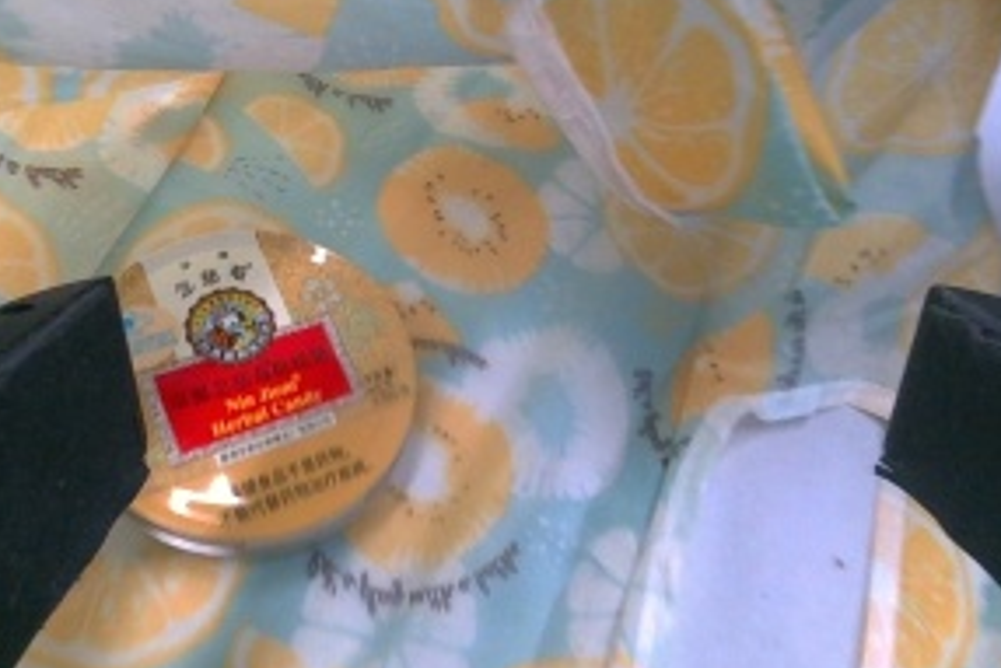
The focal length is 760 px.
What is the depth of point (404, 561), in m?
0.168
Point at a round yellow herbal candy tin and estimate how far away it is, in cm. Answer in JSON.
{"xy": [274, 358], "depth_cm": 15.9}
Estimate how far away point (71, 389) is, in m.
0.075
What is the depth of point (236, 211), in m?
0.198
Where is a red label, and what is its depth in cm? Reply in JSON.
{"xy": [229, 400], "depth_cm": 15.3}
